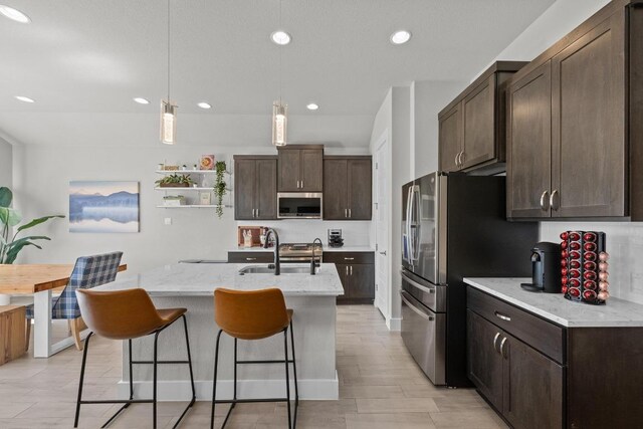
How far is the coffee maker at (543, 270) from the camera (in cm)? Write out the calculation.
Opposite edges: (541, 241), (541, 292)
True size ≈ 32.0 cm
Size in pixels = 292 - 241 = 51 px
Focal length ≈ 320 px
Distance = focal length * true size / size in pixels = 320 * 32.0 / 51 = 200.8 cm
